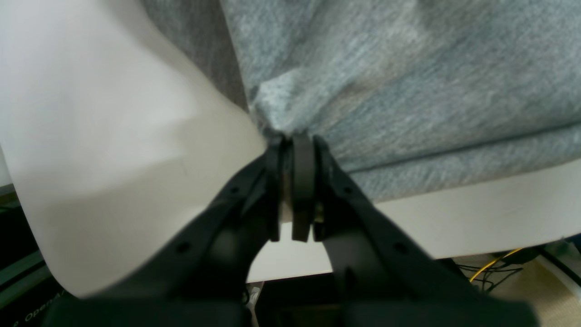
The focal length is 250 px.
From where this photo was taken, how far away is the T-shirt seen at (x=399, y=91)? Measure in millimeters.
Answer: 136 millimetres
Is the spot at (x=107, y=234) less than 590 millimetres out from the lens?
Answer: yes
Work out which of the spot at (x=381, y=53) and the spot at (x=110, y=268) is closer to the camera.
Answer: the spot at (x=381, y=53)
Need the closer of the spot at (x=98, y=258) and the spot at (x=544, y=222) to the camera.
Answer: the spot at (x=544, y=222)
Can you tell how far the spot at (x=377, y=84) is from the camera? Measure in millimeters.
Answer: 133 millimetres
Estimate the distance that separates the T-shirt seen at (x=399, y=91) and the spot at (x=98, y=258). Measure in millimeters.
Answer: 305 millimetres
What's the camera's distance to the spot at (x=459, y=91)? Measure in millimeters.
Answer: 137 millimetres
